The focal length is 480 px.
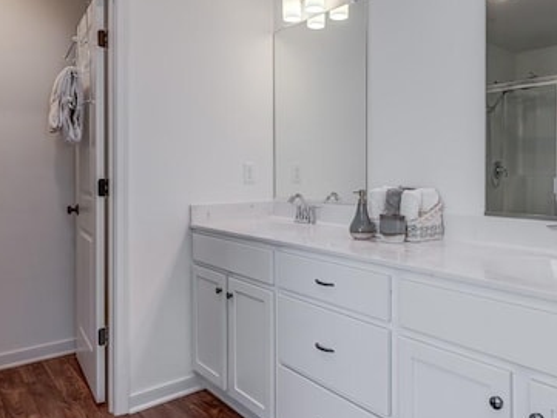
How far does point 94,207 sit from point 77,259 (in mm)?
699

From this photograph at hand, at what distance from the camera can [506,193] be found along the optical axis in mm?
1694

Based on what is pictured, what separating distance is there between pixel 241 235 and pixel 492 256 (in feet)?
3.34

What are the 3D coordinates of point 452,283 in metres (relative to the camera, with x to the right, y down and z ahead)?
(0.47, 0.20, 1.29)

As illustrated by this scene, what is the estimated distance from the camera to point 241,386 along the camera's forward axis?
218 cm

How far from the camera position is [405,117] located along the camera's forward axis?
2030 millimetres

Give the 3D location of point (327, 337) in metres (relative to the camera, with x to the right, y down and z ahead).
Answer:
(0.17, 0.44, 1.70)

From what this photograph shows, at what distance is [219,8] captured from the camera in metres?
2.55

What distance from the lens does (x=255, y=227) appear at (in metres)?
2.34

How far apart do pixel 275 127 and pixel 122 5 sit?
1.00m

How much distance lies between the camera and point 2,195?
9.54 ft

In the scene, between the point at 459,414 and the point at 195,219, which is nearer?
the point at 459,414

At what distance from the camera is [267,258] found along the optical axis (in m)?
1.97

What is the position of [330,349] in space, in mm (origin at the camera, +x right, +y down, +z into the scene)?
(183, 477, 1686)

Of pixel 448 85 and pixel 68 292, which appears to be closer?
pixel 448 85

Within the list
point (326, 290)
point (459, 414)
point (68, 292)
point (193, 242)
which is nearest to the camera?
point (459, 414)

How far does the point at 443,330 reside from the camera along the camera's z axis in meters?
1.32

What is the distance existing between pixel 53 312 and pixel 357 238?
6.91 feet

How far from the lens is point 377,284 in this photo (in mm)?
1501

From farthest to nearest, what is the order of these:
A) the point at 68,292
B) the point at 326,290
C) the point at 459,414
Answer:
the point at 68,292 → the point at 326,290 → the point at 459,414

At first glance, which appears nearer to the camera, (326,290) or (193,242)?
(326,290)

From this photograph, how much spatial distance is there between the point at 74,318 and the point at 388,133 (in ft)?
7.43

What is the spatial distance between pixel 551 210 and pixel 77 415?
7.22 ft
